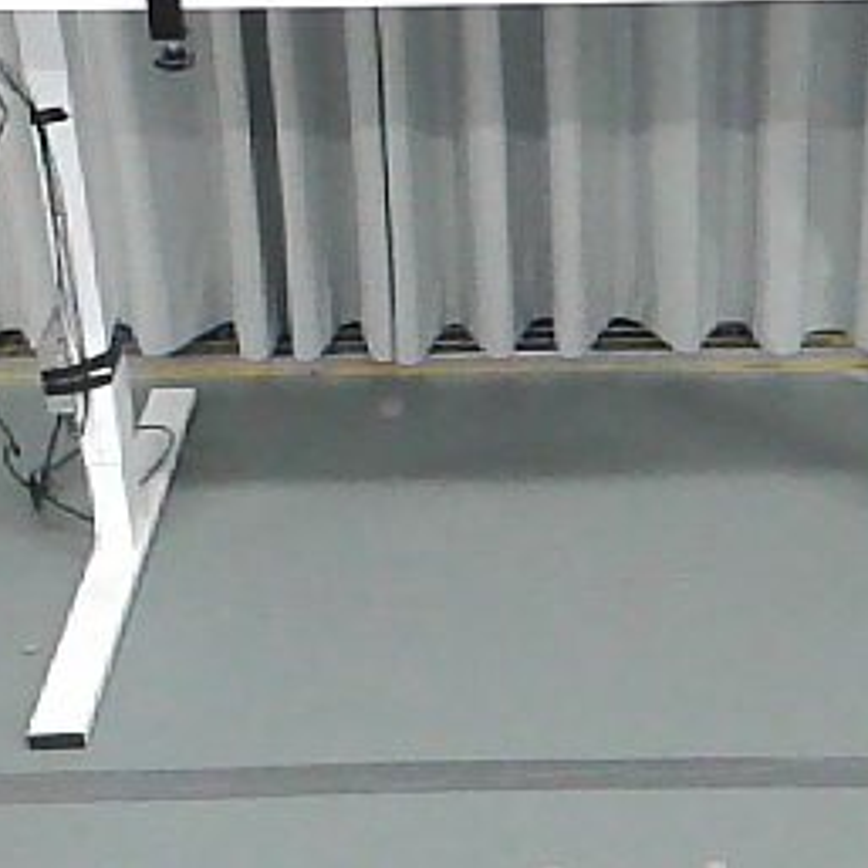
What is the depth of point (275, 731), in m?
1.832
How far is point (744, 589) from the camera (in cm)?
201.6
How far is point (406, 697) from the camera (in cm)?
186.4
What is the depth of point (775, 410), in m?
2.404
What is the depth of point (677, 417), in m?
2.365
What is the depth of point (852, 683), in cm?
187.0
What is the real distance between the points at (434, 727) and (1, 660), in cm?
52.1
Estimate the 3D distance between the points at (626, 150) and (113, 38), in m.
0.716
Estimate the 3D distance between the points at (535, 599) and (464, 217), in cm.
61.6
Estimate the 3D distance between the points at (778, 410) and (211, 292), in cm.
84.3
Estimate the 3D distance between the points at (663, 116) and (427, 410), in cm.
53.3
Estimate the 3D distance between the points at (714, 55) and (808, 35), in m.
0.134
